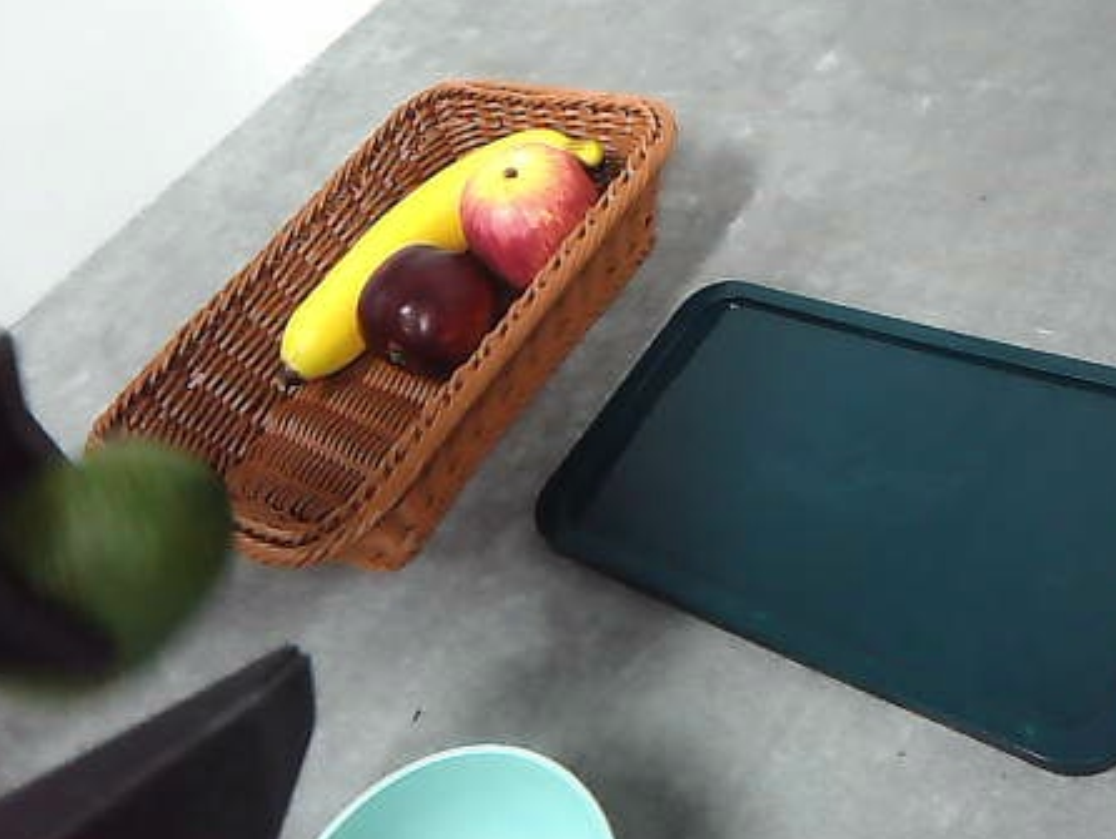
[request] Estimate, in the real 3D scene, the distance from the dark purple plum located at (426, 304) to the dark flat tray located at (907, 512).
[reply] The dark purple plum located at (426, 304) and the dark flat tray located at (907, 512) sit about 24.3 cm from each other.
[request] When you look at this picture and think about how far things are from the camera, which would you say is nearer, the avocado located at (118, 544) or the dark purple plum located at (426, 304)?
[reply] Out of the avocado located at (118, 544) and the dark purple plum located at (426, 304), closest to the camera is the avocado.
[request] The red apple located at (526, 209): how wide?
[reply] To fit around the red apple located at (526, 209), the fingers should spread 6.9 cm.
